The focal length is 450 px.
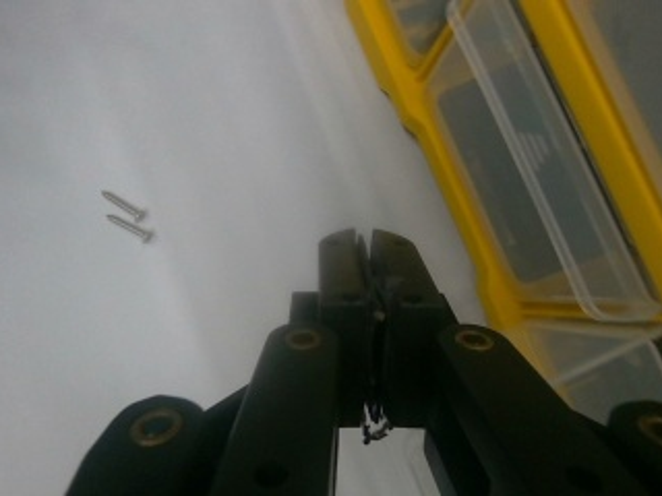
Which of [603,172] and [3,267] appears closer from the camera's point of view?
[603,172]

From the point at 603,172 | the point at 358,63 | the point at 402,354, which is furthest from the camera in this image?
the point at 358,63

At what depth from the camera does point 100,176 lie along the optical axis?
8.70 inches

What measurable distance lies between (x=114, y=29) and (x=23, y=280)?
13.6 centimetres

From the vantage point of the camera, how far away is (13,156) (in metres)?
0.217

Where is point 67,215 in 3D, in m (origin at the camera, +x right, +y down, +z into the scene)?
(-0.131, -0.016, 0.217)

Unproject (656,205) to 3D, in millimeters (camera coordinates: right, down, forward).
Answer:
(86, -11, 121)

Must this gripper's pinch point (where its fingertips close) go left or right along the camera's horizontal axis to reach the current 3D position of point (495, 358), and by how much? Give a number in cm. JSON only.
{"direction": "right", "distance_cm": 1.9}

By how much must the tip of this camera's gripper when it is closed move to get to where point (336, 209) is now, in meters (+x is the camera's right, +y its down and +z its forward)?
(-0.003, -0.028, 0.120)

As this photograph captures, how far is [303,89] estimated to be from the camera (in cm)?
23.8

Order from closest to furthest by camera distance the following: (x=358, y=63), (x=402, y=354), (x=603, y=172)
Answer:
(x=402, y=354) < (x=603, y=172) < (x=358, y=63)

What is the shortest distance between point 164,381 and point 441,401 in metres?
0.177

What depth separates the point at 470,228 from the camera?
21.8cm

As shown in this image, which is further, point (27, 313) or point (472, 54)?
point (27, 313)

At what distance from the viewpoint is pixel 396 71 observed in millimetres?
220

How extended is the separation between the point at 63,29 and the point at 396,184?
0.191 meters

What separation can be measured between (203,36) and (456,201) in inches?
6.19

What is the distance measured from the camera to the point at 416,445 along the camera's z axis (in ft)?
0.738

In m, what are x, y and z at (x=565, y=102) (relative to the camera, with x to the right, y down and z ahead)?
(0.070, -0.043, 0.135)

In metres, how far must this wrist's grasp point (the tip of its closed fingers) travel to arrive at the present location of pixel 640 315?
0.088

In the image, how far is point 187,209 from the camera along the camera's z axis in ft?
0.735

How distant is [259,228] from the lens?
8.95 inches

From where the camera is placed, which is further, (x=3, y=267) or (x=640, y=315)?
(x=3, y=267)

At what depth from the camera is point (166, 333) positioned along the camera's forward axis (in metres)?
0.217

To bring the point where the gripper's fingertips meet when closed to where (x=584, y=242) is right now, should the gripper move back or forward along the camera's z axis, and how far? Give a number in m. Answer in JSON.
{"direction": "forward", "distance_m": 0.025}

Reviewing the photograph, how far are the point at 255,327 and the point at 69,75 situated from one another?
0.528ft

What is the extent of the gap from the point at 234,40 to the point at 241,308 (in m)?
0.142
